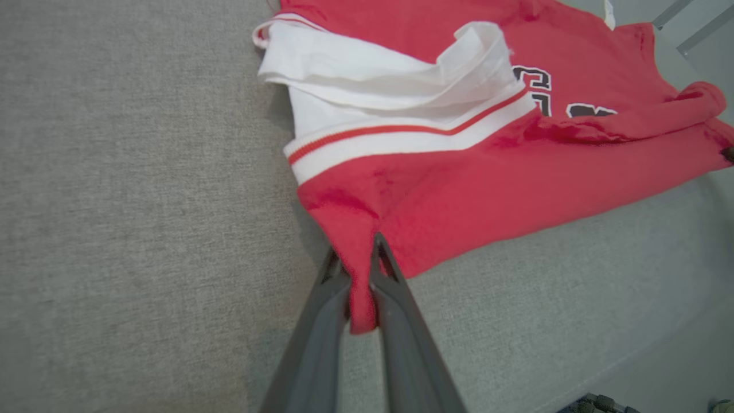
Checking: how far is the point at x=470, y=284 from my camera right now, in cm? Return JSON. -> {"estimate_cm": 15.6}
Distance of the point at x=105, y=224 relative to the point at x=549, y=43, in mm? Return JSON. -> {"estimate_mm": 359}
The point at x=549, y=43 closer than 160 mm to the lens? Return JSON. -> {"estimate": false}
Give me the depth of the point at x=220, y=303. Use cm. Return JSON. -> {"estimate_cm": 11.6}
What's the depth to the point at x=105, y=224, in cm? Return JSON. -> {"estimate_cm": 11.0}
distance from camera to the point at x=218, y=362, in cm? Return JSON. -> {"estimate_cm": 11.1}
